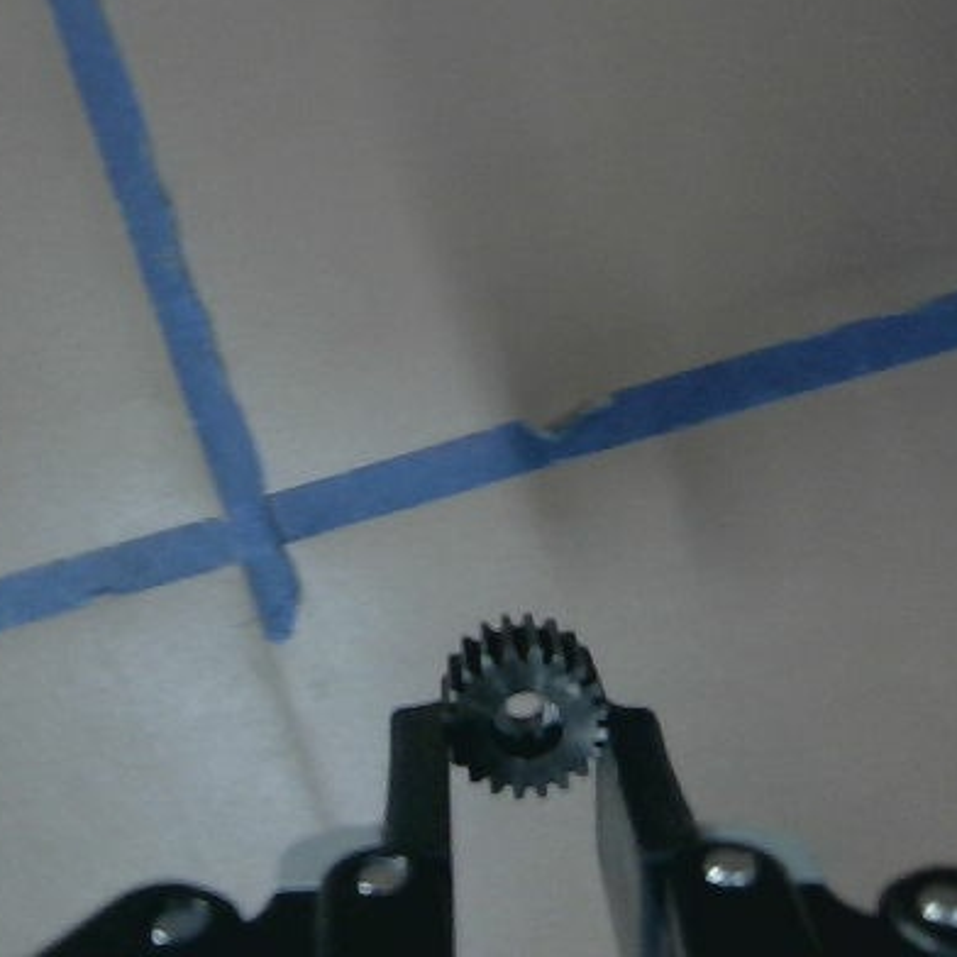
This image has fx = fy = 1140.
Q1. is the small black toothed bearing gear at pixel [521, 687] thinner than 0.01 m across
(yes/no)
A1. no

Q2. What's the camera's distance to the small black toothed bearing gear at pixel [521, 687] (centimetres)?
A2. The depth of the small black toothed bearing gear at pixel [521, 687] is 15.5 cm.

